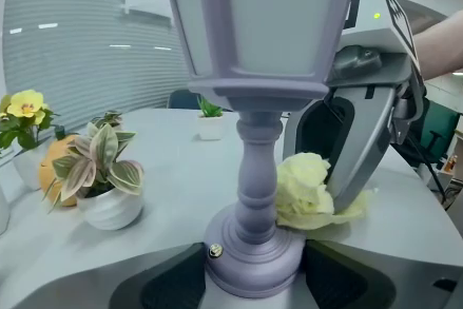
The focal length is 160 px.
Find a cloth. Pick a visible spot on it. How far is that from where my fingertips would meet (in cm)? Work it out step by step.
Where the fingertips would meet: pixel (265, 237), depth ≈ 11.0 cm
Cloth: pixel (307, 193), depth ≈ 9.0 cm
Ahead = object depth - fingertip depth = 9.0 - 11.0 = -2.0 cm
Right of the fingertips ≈ 2.3 cm
Down from the fingertips ≈ -3.6 cm
Distance = √(ahead² + right² + down²) = √((-2.0)² + 2.3² + (-3.6)²) = 4.7 cm
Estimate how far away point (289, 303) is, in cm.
7.8
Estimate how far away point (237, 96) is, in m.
0.042
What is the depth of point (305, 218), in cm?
9.3
